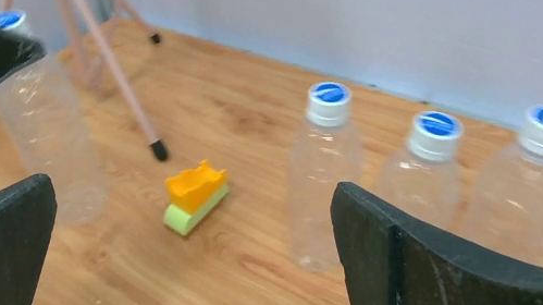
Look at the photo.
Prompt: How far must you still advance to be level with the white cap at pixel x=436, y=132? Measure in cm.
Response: Roughly 11.8 cm.

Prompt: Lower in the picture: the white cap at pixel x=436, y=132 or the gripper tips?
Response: The gripper tips are lower in the picture.

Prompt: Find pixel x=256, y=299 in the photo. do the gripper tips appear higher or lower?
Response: The gripper tips are higher in the photo.

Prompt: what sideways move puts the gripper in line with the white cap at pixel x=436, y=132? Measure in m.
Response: Around 0.158 m to the right.

